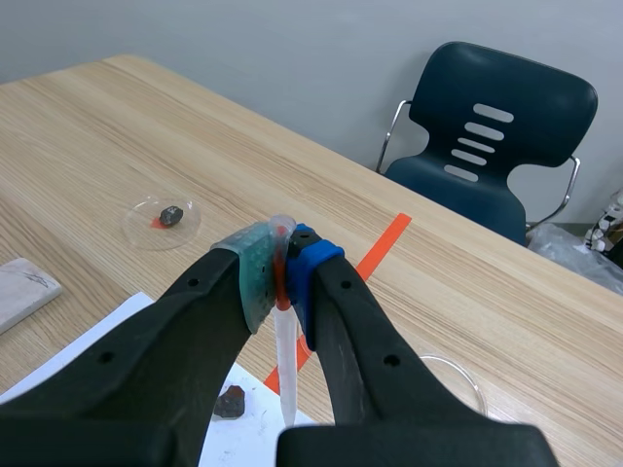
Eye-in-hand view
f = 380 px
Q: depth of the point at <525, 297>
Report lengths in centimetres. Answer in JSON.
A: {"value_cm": 48.5}
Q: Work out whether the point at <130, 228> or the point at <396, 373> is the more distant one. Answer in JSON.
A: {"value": "point at <130, 228>"}
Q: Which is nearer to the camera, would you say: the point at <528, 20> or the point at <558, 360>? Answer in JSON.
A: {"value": "point at <558, 360>"}
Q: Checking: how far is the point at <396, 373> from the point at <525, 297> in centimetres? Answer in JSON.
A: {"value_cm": 49.7}
